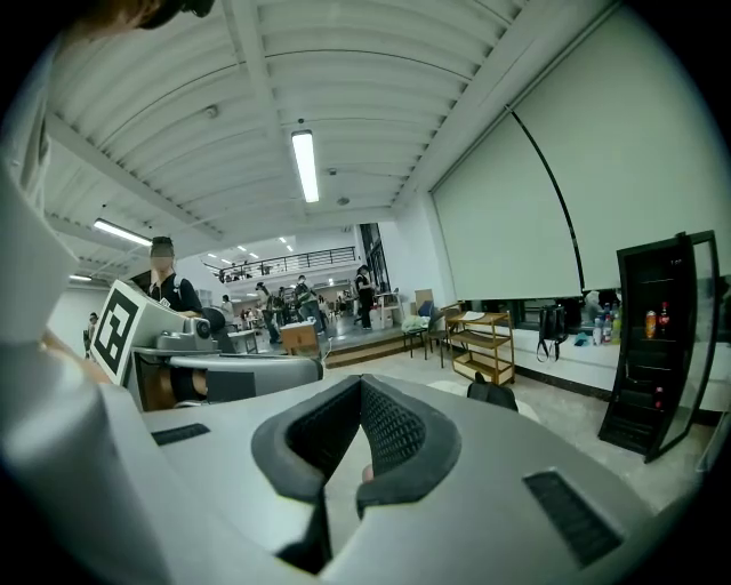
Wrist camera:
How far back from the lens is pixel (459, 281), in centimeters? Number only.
232.3
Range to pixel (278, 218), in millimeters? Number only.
3105
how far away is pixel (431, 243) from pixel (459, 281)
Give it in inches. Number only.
28.4
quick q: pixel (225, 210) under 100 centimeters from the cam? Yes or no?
no
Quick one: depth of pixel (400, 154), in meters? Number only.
2.002
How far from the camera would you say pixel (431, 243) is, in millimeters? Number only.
2530
